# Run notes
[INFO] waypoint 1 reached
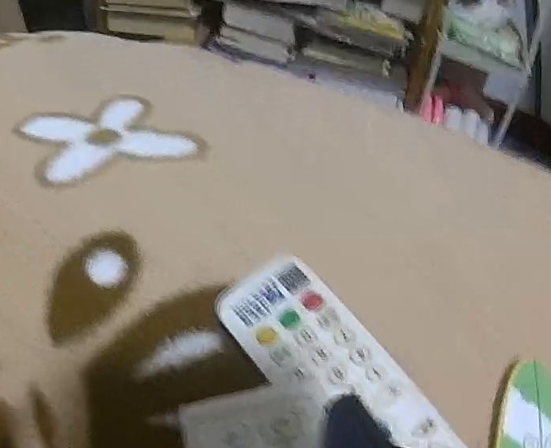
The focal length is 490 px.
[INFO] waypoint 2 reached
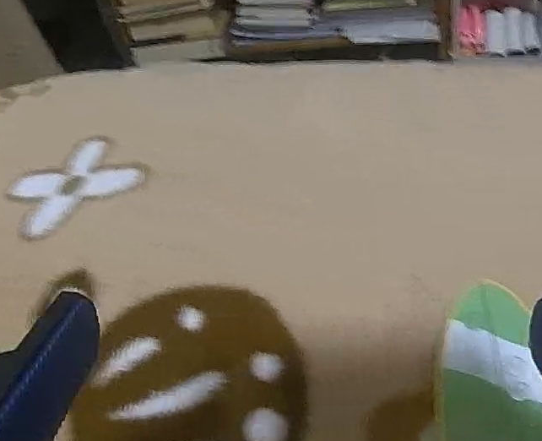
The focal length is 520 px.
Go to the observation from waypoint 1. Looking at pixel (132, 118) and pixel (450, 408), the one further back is pixel (132, 118).
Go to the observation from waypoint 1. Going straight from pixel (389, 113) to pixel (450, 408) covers 0.22 m.
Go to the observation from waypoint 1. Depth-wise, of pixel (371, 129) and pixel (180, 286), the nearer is pixel (180, 286).
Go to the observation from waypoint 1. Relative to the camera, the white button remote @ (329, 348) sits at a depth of 0.18 m.
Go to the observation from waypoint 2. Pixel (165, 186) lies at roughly 0.31 m from the camera.
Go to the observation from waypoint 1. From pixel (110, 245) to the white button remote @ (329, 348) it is 0.11 m.
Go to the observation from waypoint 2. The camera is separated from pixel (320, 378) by 0.22 m.
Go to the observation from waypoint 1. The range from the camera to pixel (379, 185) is 0.28 m.
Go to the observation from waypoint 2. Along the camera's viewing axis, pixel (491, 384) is 0.19 m out.
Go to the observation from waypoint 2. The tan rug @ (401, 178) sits 0.28 m from the camera.
